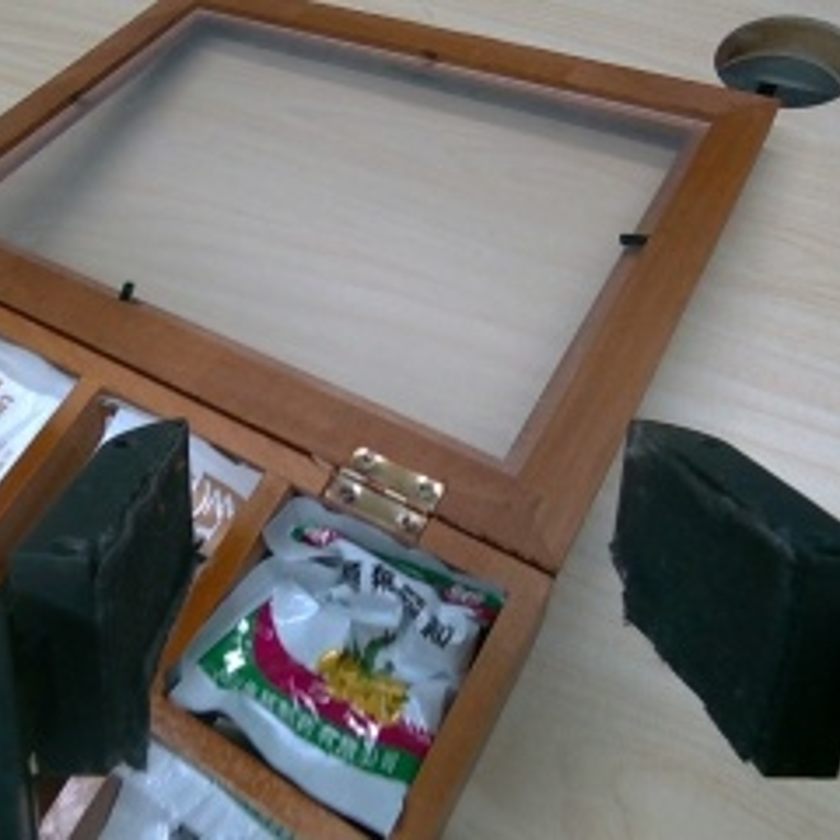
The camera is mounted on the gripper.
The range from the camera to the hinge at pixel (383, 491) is 18 centimeters.
